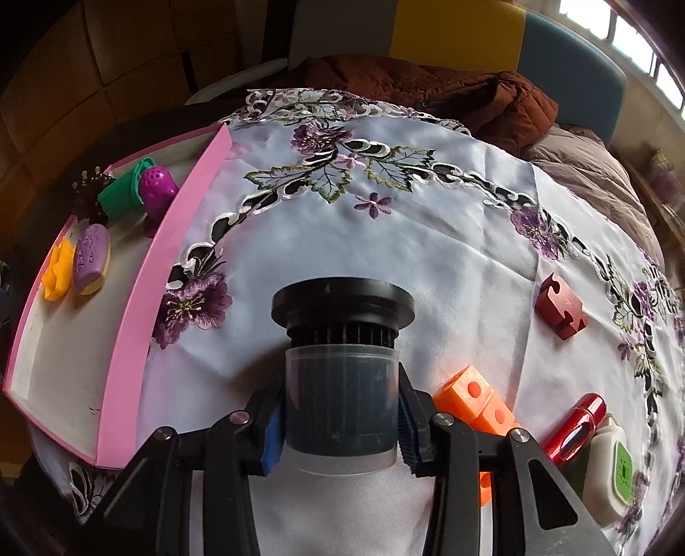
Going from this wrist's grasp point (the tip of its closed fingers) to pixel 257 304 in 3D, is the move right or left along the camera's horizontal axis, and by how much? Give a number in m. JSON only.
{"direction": "left", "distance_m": 0.047}

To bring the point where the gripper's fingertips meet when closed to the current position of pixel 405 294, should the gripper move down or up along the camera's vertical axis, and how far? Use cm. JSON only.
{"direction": "up", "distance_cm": 3.8}

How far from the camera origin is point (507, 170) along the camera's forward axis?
0.730ft

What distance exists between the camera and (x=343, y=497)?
3.75 inches

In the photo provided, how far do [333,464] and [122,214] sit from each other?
278mm

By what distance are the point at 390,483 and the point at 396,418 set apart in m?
0.043

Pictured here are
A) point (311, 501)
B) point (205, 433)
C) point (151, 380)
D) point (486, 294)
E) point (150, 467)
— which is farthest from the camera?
point (486, 294)

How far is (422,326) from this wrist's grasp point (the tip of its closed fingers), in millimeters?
49

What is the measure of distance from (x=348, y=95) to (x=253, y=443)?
37.5 cm

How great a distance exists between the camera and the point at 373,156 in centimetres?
21.5

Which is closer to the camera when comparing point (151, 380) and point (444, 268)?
point (151, 380)

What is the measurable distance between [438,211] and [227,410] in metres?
0.189

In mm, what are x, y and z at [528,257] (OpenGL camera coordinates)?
(147, 33, -167)

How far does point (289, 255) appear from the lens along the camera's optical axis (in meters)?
0.157

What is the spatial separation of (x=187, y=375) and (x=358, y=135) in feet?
0.859

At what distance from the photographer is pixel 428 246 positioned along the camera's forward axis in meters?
0.165

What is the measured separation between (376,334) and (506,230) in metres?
0.164

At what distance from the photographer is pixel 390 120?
0.855 ft

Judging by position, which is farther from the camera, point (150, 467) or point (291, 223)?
point (291, 223)

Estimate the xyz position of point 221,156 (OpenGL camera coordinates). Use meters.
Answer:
(-0.114, 0.137, -0.207)

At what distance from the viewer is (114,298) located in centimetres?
14.0

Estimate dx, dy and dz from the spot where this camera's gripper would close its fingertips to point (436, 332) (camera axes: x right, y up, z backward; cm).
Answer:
(5.2, 1.8, -0.8)

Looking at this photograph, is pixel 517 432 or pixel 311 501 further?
pixel 311 501

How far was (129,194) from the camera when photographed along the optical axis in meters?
0.169

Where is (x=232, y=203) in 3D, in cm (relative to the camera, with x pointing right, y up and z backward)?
(-8.8, 7.7, -19.0)

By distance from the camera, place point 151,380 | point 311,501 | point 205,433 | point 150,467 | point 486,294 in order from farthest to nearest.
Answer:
point 486,294 → point 151,380 → point 311,501 → point 205,433 → point 150,467

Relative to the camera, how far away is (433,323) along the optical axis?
0.139 m
